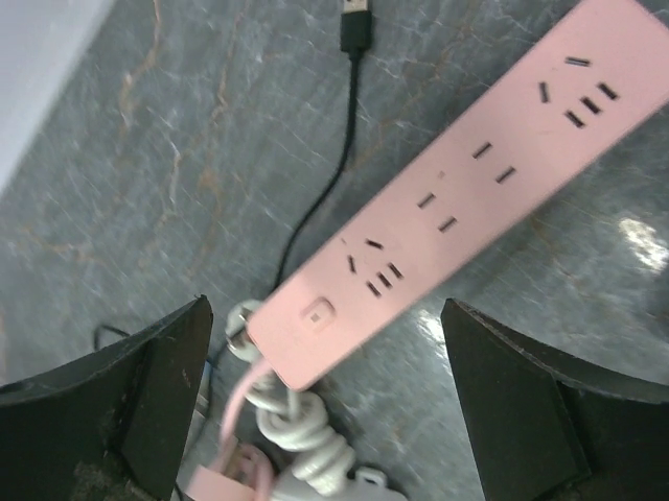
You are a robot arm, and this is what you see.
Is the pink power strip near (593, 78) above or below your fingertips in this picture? above
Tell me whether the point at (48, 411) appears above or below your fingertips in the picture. below
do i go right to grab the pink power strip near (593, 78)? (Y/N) Y
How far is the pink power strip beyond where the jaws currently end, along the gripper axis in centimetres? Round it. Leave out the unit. 5
